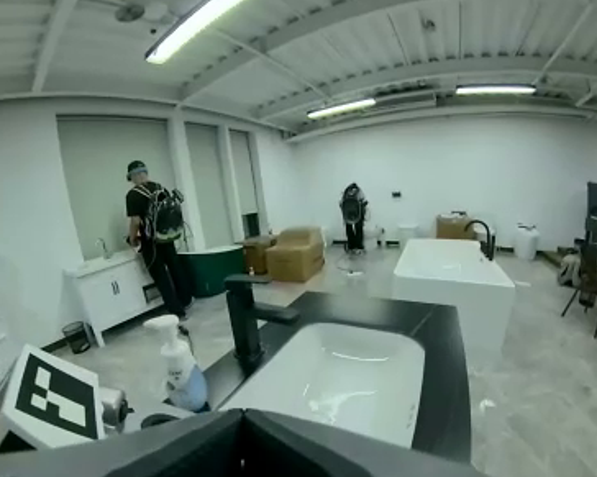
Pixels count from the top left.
Work out how far point 132,297 is from the camera's viewpoint. I need it in feet. Digits only.

7.5

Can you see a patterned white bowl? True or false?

false

Find the depth of point 171,387. I need it in feet. Digits only.

1.0

Using depth, how far is the low white cabinet at pixel 110,297 from point 64,220? I need it in feet. Digits only.

3.4

